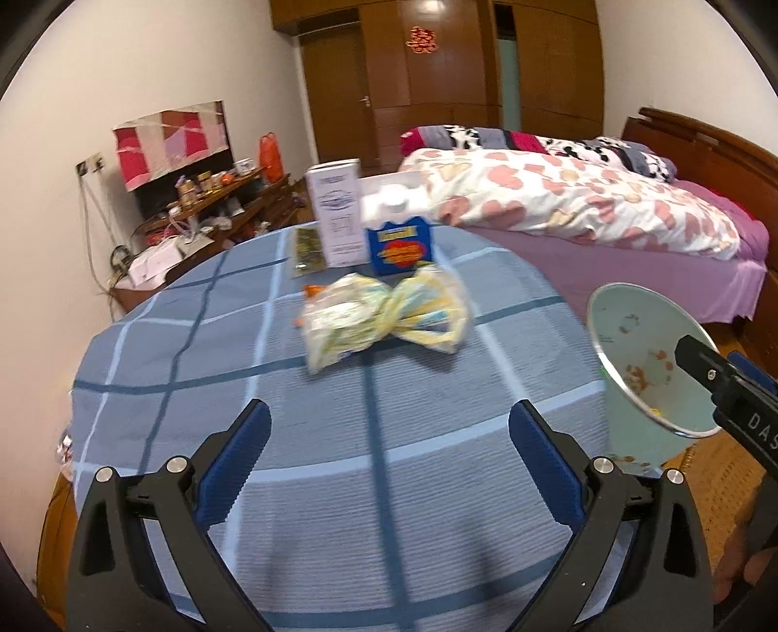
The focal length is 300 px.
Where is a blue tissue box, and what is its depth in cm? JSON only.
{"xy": [399, 243], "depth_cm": 32.5}
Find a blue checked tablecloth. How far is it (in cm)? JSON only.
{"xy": [341, 462], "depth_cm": 18.2}
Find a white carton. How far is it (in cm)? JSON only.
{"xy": [338, 214], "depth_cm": 33.1}
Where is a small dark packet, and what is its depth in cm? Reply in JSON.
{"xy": [307, 248], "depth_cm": 39.7}
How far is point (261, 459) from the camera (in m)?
0.186
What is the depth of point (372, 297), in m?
0.242
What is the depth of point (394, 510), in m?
0.150
